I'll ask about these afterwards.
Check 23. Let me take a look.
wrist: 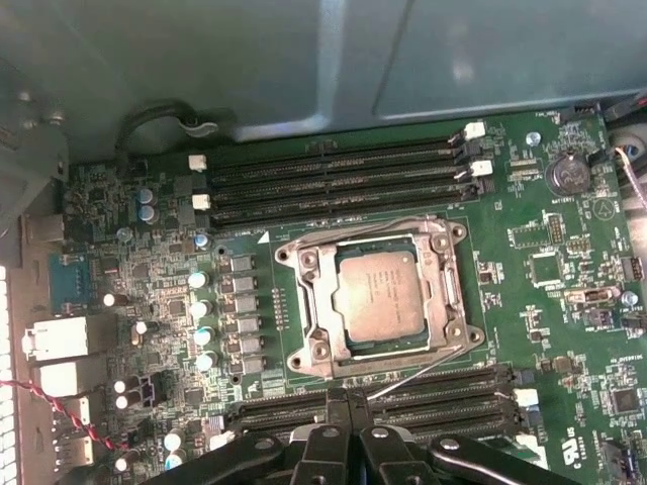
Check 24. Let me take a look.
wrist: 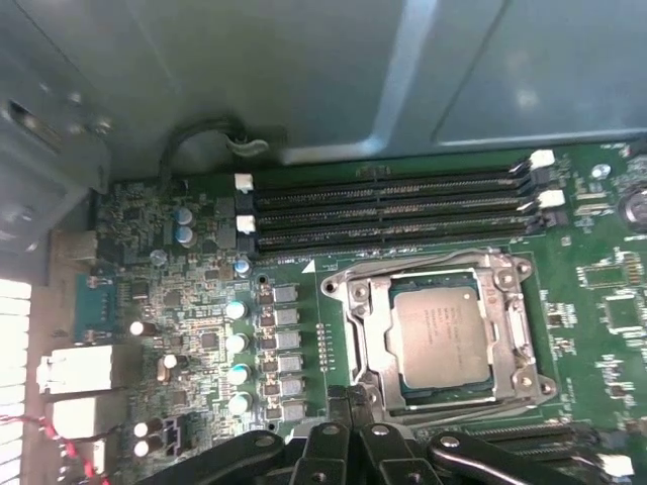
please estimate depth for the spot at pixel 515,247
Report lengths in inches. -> approx. 8 in
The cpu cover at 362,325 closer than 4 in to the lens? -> nope
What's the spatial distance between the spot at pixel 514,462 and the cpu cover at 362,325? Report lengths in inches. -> approx. 4 in
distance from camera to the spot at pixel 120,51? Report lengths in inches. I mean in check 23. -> approx. 5 in
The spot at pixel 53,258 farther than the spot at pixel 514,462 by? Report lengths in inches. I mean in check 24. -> approx. 3 in
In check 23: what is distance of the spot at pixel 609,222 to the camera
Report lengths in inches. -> approx. 9 in
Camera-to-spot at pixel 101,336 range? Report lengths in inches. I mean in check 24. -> approx. 7 in
